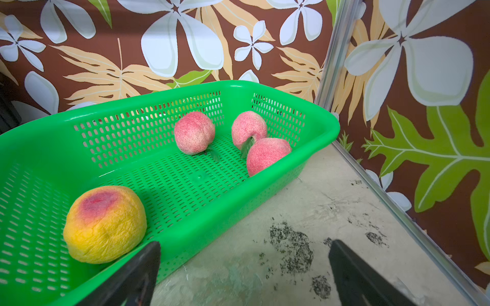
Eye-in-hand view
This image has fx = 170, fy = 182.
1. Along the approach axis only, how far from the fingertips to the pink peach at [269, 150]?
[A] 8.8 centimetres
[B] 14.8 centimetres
[B] 14.8 centimetres
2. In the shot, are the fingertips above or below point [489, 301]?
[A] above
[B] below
[A] above
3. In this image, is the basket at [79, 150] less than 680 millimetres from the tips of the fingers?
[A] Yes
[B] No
[A] Yes
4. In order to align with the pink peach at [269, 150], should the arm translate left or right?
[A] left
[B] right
[B] right
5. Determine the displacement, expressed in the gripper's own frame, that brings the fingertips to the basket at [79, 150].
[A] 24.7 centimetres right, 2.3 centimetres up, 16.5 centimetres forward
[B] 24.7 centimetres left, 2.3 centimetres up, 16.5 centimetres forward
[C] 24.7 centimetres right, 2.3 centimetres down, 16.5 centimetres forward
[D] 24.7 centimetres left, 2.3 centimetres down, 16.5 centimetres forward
[D] 24.7 centimetres left, 2.3 centimetres down, 16.5 centimetres forward
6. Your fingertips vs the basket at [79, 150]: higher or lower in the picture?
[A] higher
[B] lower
[B] lower
